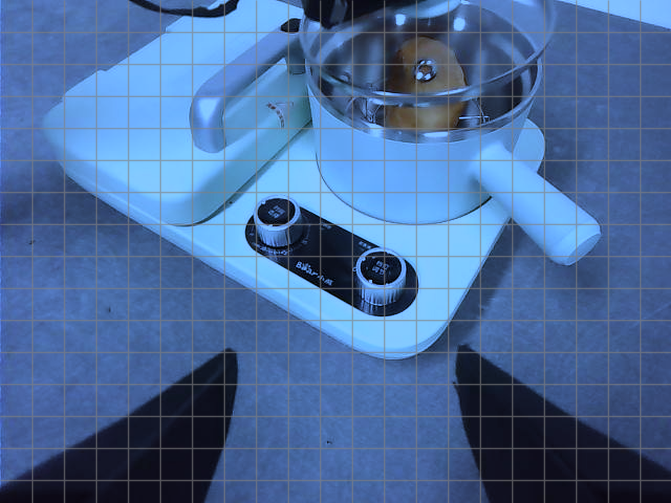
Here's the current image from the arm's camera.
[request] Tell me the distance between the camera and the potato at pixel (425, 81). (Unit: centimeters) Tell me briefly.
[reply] 31.5 cm, roughly.
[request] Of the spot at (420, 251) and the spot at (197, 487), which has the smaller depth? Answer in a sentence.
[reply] The spot at (197, 487) is the nearer one.
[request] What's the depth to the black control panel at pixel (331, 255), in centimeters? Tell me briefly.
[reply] Roughly 33.2 cm.
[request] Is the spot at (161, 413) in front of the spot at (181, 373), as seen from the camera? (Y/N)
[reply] Y
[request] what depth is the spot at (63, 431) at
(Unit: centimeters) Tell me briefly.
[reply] Approximately 32.1 cm.
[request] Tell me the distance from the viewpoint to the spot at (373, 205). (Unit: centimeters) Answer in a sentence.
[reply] The camera is 34.0 cm from the spot at (373, 205).
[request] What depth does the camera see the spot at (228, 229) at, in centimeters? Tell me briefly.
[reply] 34.8 cm from the camera.
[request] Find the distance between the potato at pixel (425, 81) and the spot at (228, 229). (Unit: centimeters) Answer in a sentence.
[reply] It comes to 17.3 cm.
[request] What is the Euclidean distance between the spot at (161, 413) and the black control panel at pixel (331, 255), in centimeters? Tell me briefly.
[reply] Straight line: 24.7 cm.
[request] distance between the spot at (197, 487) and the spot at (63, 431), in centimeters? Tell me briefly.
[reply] Estimated: 28.2 cm.
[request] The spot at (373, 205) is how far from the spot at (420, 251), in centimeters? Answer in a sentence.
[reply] My estimate is 4.7 cm.
